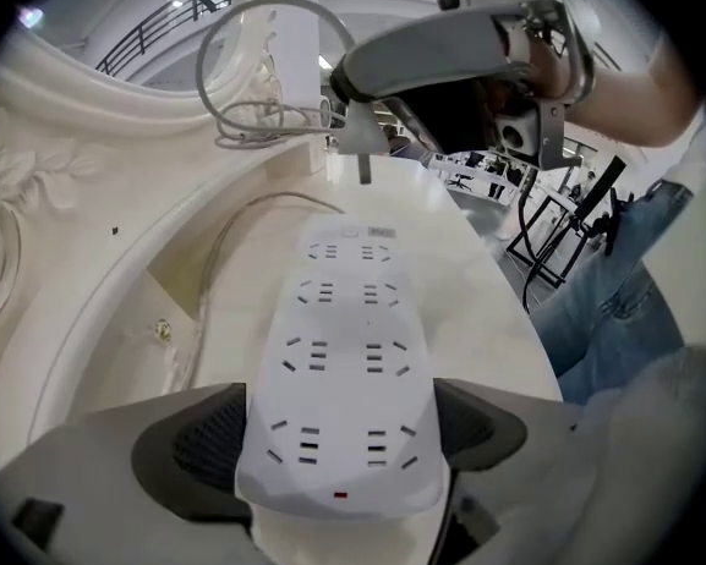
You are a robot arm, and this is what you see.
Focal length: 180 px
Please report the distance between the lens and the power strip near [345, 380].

3.4 in.

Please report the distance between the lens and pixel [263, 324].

5.0 in.

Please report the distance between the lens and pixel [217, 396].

2.3 in.

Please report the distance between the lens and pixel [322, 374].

3.4 in.

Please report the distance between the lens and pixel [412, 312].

4.3 in.

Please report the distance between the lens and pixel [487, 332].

5.4 in.

